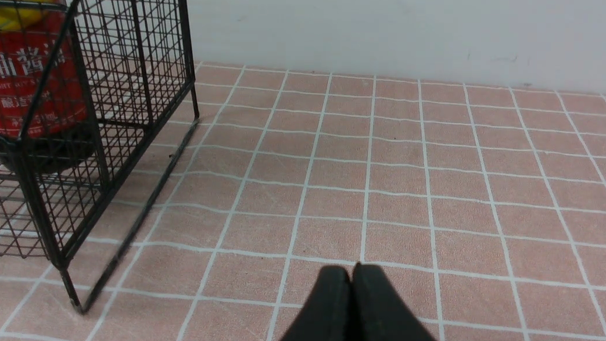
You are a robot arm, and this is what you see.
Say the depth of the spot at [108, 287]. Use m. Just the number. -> 0.333
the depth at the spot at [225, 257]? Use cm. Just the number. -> 35.5
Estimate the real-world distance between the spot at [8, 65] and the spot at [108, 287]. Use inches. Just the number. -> 5.6
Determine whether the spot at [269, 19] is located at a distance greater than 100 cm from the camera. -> no
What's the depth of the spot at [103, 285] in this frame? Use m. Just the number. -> 0.333
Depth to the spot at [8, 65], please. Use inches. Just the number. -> 12.3
